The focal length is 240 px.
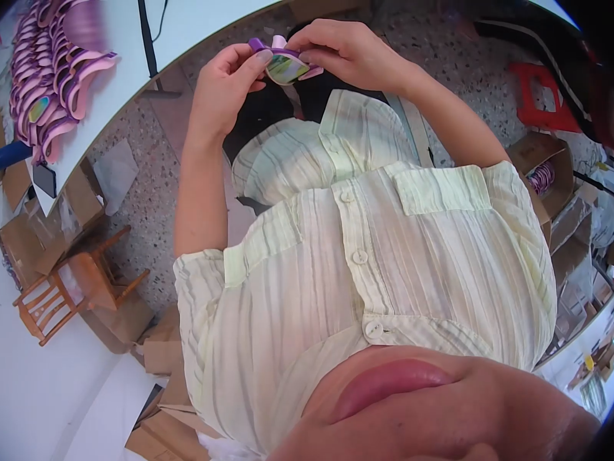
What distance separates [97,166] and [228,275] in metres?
1.42

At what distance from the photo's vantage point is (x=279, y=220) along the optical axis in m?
0.22

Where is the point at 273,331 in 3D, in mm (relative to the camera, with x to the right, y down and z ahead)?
(-25, 80, 173)

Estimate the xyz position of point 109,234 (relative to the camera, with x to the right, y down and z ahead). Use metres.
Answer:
(-1.359, -0.003, 1.214)

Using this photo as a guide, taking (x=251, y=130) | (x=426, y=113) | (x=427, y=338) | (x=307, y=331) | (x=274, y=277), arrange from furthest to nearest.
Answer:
(x=251, y=130)
(x=426, y=113)
(x=274, y=277)
(x=307, y=331)
(x=427, y=338)

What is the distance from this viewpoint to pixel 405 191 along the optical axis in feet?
0.67

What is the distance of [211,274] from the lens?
26.8 centimetres

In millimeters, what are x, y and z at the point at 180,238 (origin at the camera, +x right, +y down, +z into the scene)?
(-178, 10, 302)

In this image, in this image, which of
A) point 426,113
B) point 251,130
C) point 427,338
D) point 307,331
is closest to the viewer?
point 427,338

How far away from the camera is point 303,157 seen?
304mm

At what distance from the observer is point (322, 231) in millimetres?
216

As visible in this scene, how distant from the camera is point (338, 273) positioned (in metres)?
0.20

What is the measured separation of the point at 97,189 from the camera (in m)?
0.89

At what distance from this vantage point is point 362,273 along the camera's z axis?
0.19 metres

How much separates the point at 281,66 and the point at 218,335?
37.7 cm

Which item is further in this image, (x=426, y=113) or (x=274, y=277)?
(x=426, y=113)

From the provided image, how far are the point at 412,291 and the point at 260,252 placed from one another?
138mm

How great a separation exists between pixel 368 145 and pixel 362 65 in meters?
0.11

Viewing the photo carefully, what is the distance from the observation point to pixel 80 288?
0.93m

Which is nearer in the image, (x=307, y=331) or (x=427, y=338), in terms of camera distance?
(x=427, y=338)

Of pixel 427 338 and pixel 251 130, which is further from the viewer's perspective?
pixel 251 130

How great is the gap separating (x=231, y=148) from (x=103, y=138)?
43.62 inches

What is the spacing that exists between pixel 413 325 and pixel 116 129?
143.6 centimetres
